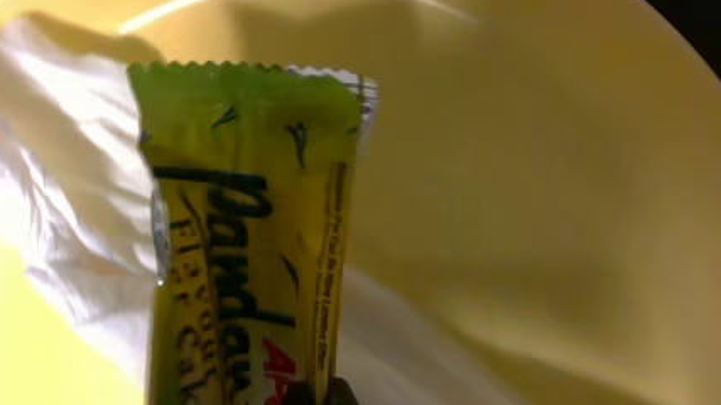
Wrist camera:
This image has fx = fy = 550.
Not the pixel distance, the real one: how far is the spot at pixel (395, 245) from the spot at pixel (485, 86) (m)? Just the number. 0.037
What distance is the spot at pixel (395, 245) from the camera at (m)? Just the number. 0.119
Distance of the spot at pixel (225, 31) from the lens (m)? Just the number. 0.111
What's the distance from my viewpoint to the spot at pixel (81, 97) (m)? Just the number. 0.111
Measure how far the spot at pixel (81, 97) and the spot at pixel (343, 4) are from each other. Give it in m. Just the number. 0.057
